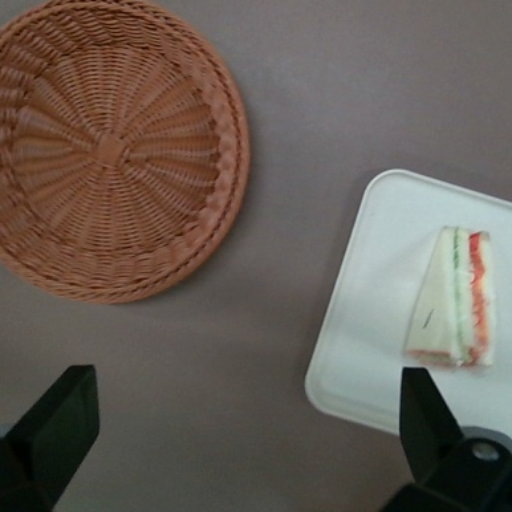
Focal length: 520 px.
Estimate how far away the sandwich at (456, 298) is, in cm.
54.3
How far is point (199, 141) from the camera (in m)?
0.522
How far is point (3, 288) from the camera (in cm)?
55.6
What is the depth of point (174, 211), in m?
0.528
